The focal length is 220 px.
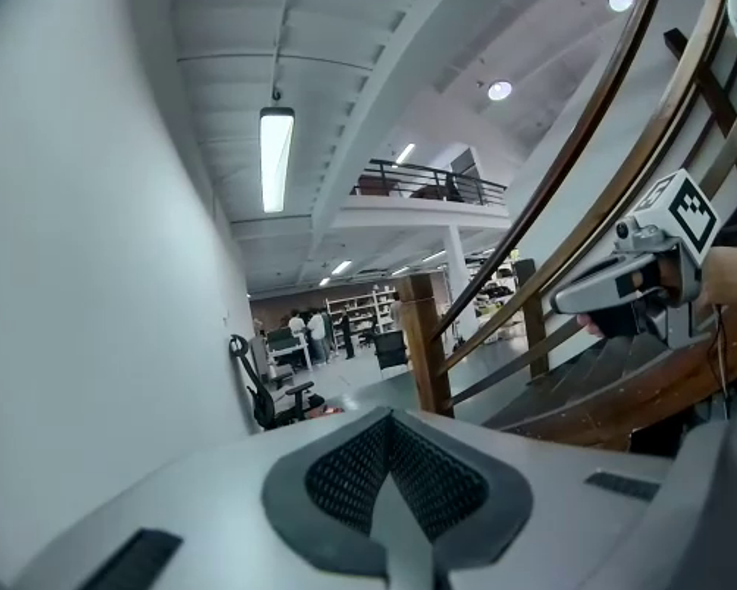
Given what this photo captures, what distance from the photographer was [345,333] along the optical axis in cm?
587.6

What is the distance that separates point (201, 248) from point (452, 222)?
4.002 meters

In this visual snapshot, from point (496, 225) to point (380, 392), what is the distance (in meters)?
4.455

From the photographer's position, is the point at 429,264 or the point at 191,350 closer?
the point at 191,350

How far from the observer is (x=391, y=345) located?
3.568m

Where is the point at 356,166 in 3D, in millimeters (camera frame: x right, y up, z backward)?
(-125, 1138, -1826)

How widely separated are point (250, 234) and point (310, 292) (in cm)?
366.6

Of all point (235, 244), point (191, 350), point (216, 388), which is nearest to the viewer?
point (191, 350)

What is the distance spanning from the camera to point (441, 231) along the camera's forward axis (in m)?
4.247

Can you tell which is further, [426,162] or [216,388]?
[426,162]

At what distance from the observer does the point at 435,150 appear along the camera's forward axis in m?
5.230

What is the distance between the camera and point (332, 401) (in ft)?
9.632

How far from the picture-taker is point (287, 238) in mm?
3820

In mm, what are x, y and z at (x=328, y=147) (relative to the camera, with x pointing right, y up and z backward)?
(-378, 1317, -1786)

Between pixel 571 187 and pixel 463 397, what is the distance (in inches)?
78.77

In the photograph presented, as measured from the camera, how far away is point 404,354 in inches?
141.19

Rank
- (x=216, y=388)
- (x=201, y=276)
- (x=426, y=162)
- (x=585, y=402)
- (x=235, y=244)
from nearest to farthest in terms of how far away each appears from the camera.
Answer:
(x=585, y=402), (x=216, y=388), (x=201, y=276), (x=235, y=244), (x=426, y=162)

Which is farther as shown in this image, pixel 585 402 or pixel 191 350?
pixel 191 350

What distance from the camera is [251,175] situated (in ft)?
6.224

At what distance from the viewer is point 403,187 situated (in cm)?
401.3

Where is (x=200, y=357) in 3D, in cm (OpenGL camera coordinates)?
(-93.7, -33.4, -106.0)

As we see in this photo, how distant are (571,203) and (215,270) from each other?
314.2 centimetres

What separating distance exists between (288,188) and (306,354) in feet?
14.801
